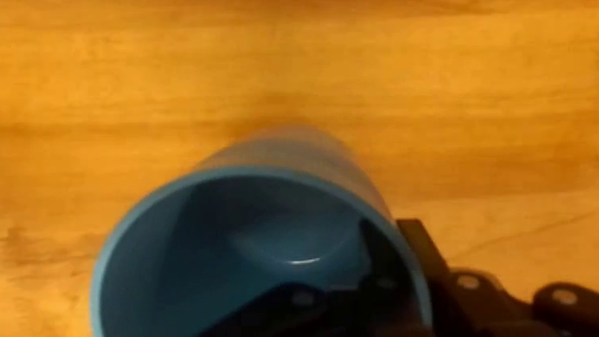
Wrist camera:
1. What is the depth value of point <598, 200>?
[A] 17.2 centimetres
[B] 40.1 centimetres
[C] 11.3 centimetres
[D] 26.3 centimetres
[D] 26.3 centimetres
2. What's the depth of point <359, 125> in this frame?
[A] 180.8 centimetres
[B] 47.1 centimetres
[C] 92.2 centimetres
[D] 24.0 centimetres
[D] 24.0 centimetres
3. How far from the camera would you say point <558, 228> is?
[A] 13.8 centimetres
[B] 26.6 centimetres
[B] 26.6 centimetres
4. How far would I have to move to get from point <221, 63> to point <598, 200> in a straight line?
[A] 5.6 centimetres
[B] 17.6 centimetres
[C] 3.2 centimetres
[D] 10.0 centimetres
[B] 17.6 centimetres
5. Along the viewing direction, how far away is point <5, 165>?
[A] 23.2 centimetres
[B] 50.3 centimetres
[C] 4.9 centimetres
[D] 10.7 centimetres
[A] 23.2 centimetres
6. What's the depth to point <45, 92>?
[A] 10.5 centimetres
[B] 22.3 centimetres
[B] 22.3 centimetres
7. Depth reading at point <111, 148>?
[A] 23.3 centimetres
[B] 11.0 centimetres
[A] 23.3 centimetres
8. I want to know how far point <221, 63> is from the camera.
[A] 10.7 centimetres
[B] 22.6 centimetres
[B] 22.6 centimetres
